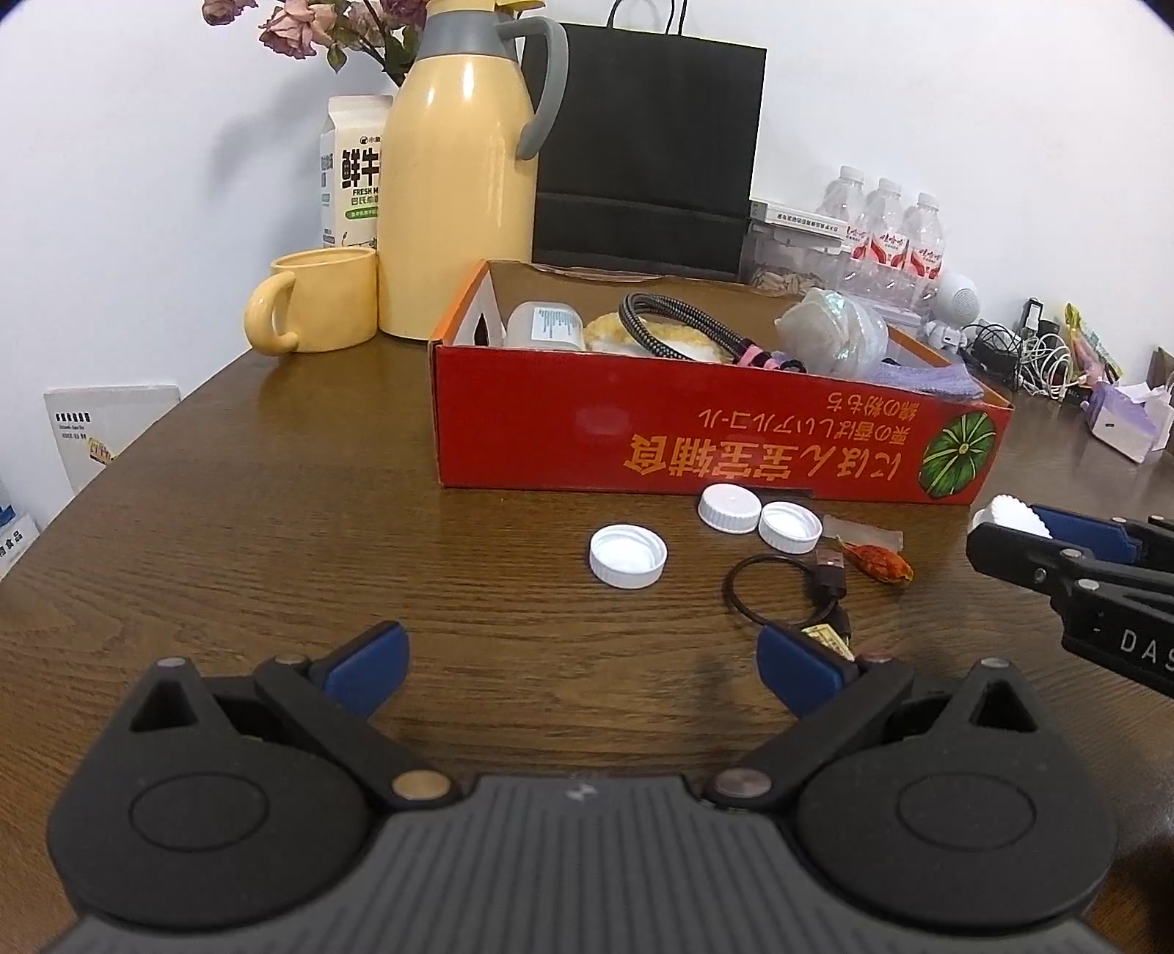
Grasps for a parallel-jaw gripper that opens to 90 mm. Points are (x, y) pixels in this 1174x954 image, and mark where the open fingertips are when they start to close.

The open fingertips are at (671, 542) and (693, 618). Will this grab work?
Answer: No

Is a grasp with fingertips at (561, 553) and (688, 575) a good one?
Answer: Yes

